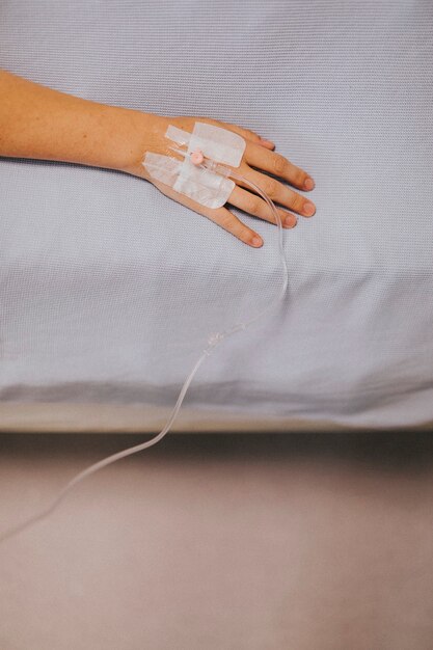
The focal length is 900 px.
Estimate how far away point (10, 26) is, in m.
0.88
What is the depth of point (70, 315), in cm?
84.7
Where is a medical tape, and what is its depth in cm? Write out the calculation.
Pixel: (196, 174)
Opposite edges: (150, 173), (243, 153)
Size in pixels = sqrt((243 - 150)^2 + (173 - 153)^2) = 95 px
Real size: about 9.0 cm
Depth = focal length * real size / size in pixels = 900 * 9.0 / 95 = 85.3 cm
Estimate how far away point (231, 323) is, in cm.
85.0
